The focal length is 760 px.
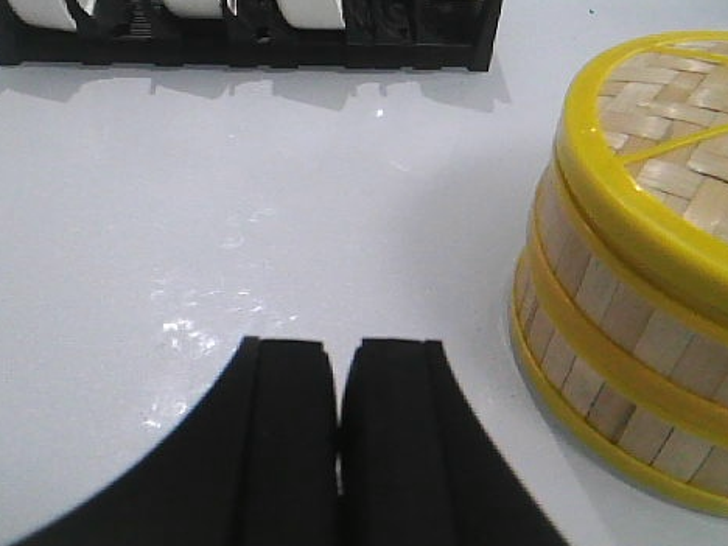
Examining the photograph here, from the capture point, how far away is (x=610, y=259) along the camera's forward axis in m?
0.33

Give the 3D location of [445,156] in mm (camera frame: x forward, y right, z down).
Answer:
(558, 60, -86)

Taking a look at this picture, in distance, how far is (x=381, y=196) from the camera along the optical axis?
1.720 feet

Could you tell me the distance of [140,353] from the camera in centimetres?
42.5

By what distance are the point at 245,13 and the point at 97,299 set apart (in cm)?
29.0

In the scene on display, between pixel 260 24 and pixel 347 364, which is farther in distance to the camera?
pixel 260 24

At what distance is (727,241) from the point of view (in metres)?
0.30

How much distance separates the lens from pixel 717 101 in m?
0.35

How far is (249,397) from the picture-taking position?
100 mm

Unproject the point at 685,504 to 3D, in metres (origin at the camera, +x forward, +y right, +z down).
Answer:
(0.390, 0.157, 0.113)

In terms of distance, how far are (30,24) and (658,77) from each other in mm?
463

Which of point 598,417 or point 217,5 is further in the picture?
point 217,5

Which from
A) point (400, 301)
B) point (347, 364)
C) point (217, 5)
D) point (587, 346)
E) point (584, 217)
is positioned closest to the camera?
point (584, 217)

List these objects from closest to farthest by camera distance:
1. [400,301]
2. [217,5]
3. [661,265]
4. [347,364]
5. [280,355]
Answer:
[280,355] → [661,265] → [347,364] → [400,301] → [217,5]

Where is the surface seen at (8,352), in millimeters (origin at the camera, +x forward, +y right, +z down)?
(421, -196, 44)

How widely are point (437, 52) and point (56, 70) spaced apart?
0.31m

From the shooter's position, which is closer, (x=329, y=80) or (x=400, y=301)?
(x=400, y=301)

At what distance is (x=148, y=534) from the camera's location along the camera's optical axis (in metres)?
0.07

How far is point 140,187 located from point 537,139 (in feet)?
0.96

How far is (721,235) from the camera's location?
304mm

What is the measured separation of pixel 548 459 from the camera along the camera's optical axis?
40.1 centimetres

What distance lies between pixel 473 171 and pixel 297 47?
18.0 cm

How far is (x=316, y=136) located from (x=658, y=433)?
0.32 metres
